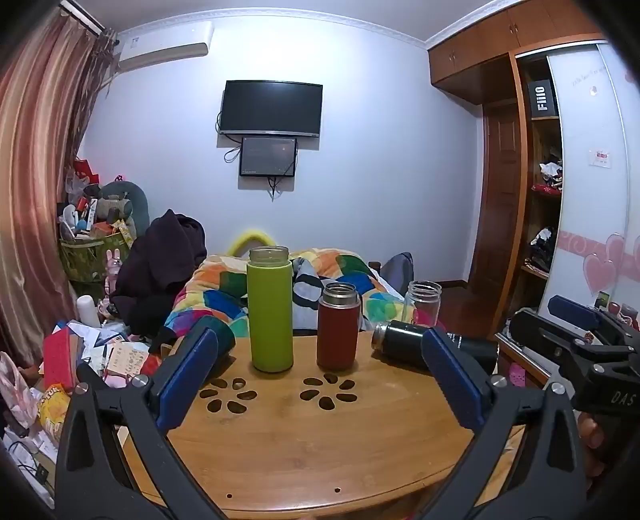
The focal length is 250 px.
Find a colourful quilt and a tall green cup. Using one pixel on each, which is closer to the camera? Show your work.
Colourful quilt: pixel (216, 289), depth: about 80.8 cm
Tall green cup: pixel (270, 271), depth: about 30.5 cm
Depths: 30.5 < 80.8
Closer: tall green cup
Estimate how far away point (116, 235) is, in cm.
122.0
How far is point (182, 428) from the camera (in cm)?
19.9
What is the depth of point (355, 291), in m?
0.350
